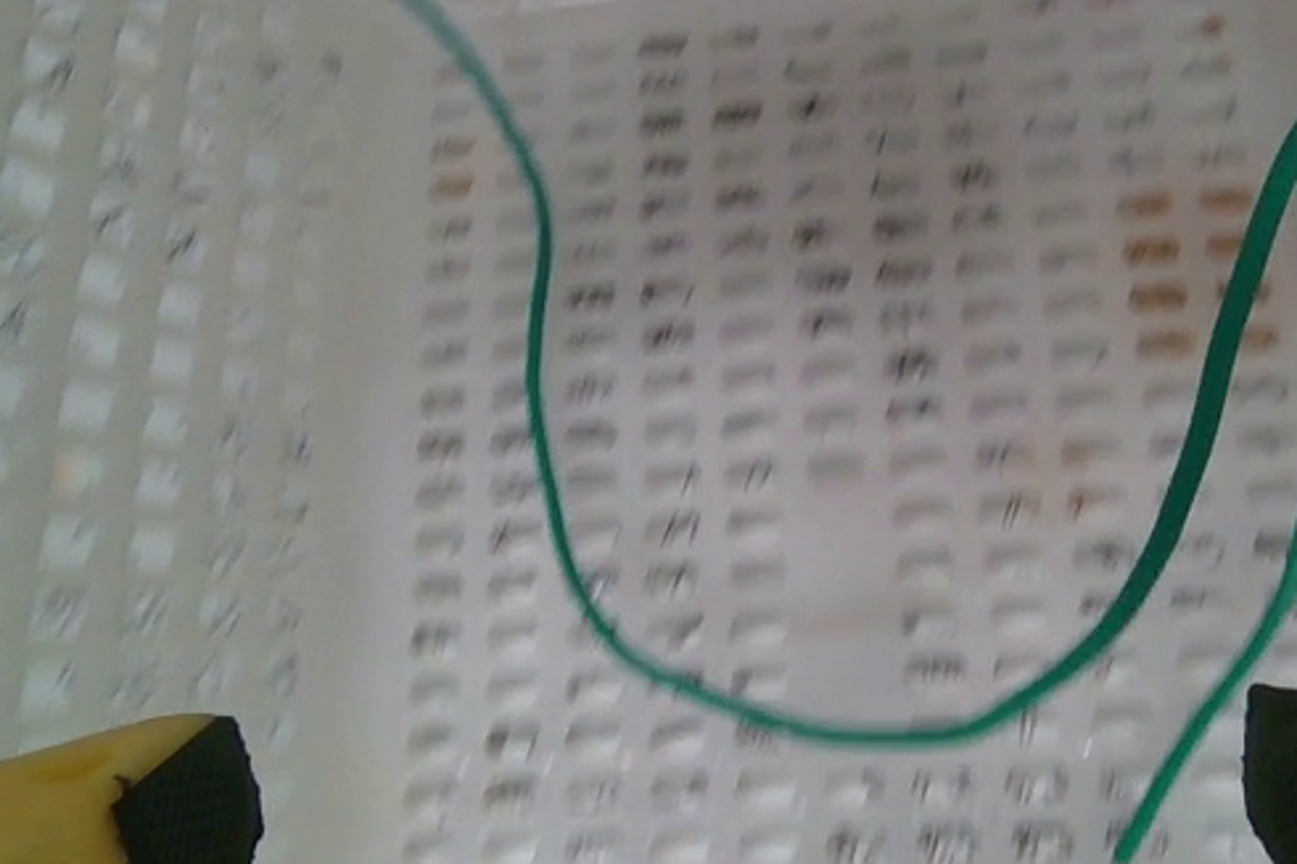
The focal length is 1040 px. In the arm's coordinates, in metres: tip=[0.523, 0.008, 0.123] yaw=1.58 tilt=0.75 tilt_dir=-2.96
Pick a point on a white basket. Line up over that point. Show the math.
White basket: at (904, 46)
Going straight down, the gripper lands at: (836, 719)
Gap right in the image: about 0.019 m
Gap up in the image: about 0.135 m
Image right, in the arm's axes = (cos(yaw), sin(yaw)) = (cos(1.58), sin(1.58)) = (-0.009, 1.000)
Image up, in the arm's axes = (-sin(yaw), cos(yaw)) = (-1.000, -0.009)
Move = gap right * image right + gap up * image up = 0.019 * (-0.009, 1.000) + 0.135 * (-1.000, -0.009) = (-0.135, 0.018) m
Goal = tip + move = (0.523, 0.008) + (-0.135, 0.018) = (0.388, 0.026) m
Length of the move = sqrt((-0.135)^2 + 0.018^2) = 0.136 m
Lined up before the move (within 0.02 m)? 0.136 >= 0.02, so no
